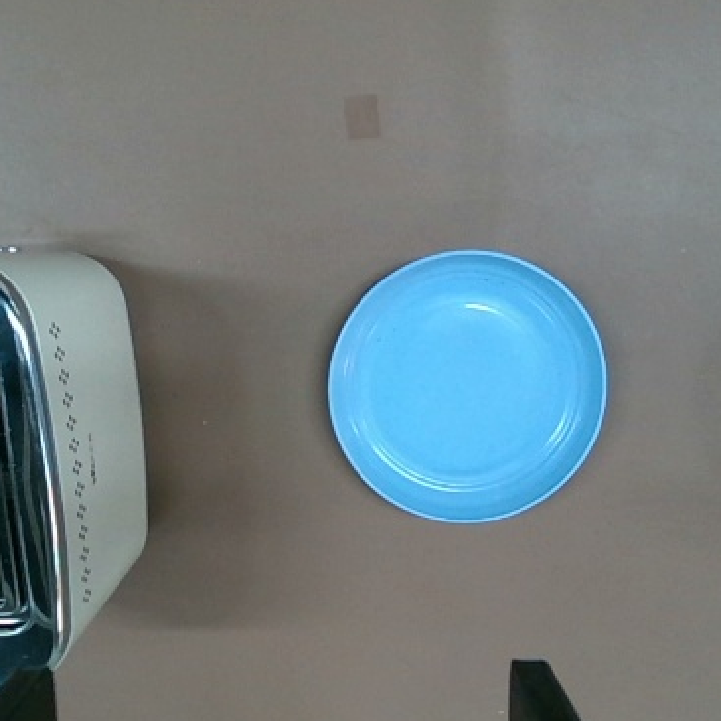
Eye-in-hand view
Input: To move the blue plate at (469, 364) farther from the frame's centre, would a right or left pan of the camera help?
Output: left
Input: Should a rope on the blue plate at (469, 364) be pulled leftwards to centre it in the frame?
Output: yes
